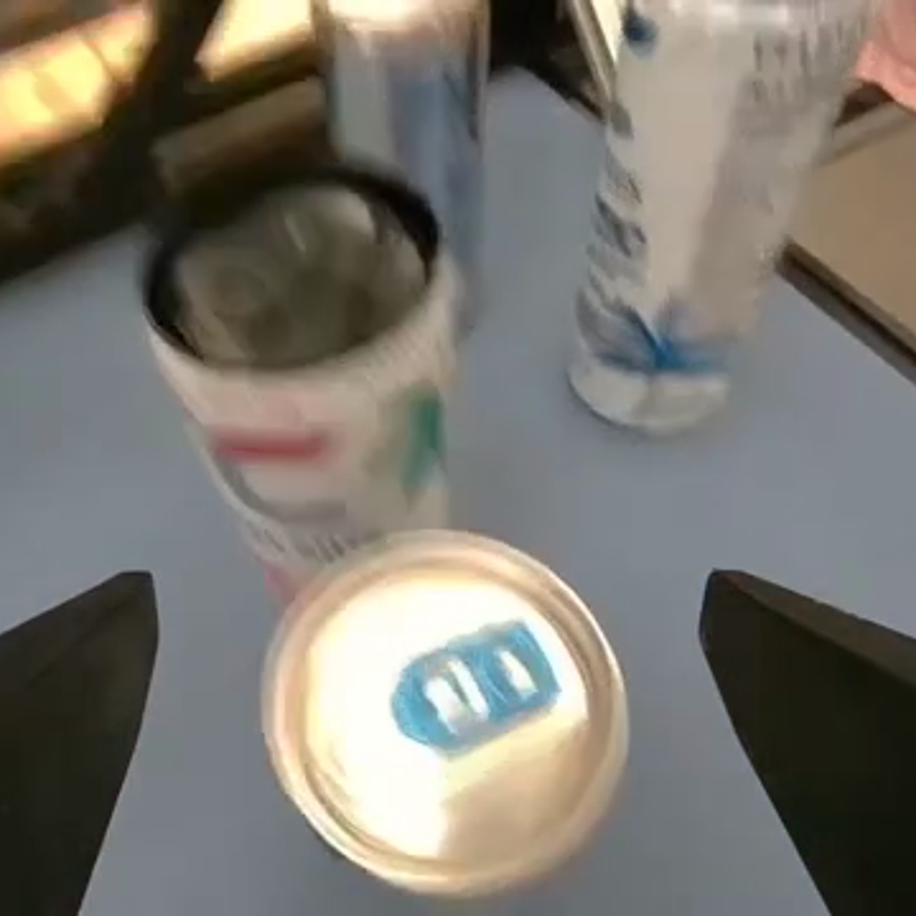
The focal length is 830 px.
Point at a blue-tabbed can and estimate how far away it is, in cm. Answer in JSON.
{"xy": [405, 47], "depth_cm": 23.3}
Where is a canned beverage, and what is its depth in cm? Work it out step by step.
Position in the image: (304, 283)
Opposite edges: (191, 421), (453, 296)
Span in pixels = √((453 - 191)² + (421 - 296)²) = 290 px
Actual span ≈ 5.2 cm
Depth = focal length · actual span / span in pixels = 830 · 5.2 / 290 = 14.9 cm
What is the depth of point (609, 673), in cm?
11.8
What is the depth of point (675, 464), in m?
0.297
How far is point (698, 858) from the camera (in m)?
0.229
